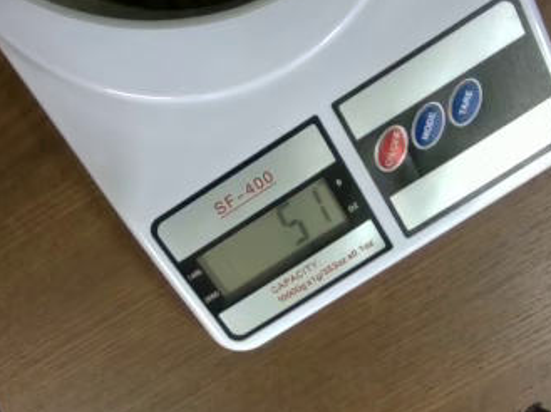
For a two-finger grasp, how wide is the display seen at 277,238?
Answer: 0.020 metres
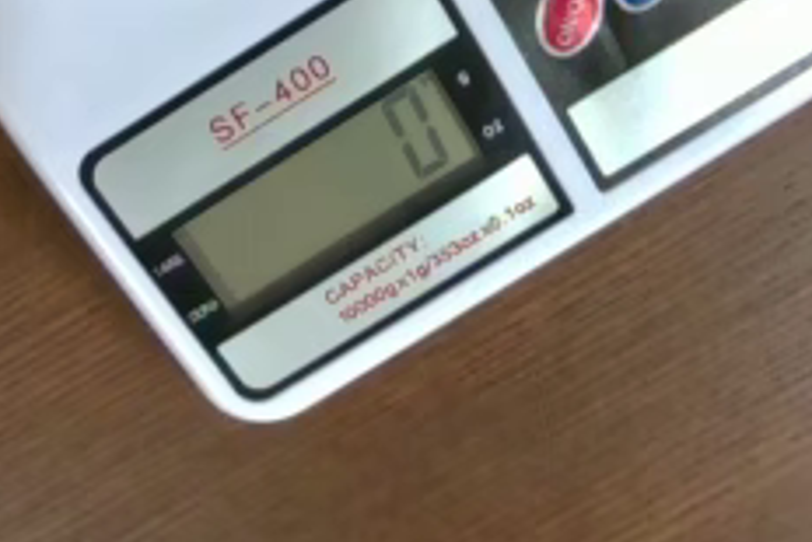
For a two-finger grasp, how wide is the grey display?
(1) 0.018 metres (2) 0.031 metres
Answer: (1) 0.018 metres
